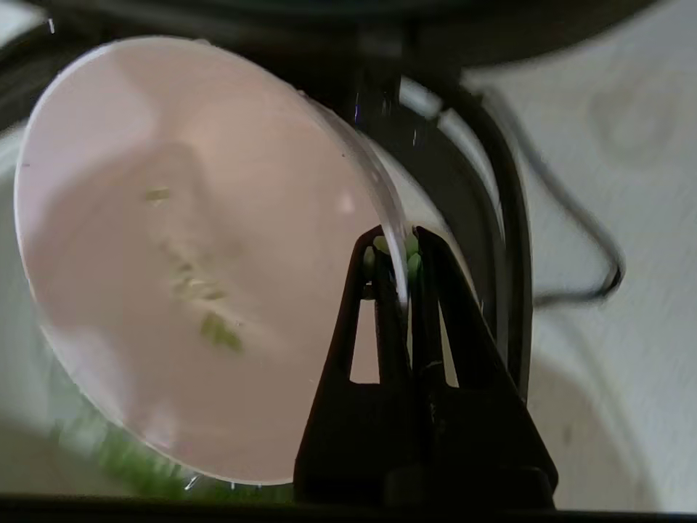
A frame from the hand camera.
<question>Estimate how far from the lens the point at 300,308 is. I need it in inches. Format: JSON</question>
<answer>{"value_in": 7}</answer>
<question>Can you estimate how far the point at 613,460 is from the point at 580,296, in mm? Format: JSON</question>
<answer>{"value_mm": 126}</answer>
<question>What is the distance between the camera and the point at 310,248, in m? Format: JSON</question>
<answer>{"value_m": 0.17}</answer>
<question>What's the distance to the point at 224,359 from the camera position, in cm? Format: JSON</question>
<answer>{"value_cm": 19}</answer>
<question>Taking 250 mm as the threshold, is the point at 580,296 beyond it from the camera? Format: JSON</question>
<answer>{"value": true}</answer>
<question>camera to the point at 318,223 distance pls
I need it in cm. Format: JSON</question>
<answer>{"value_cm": 17}</answer>
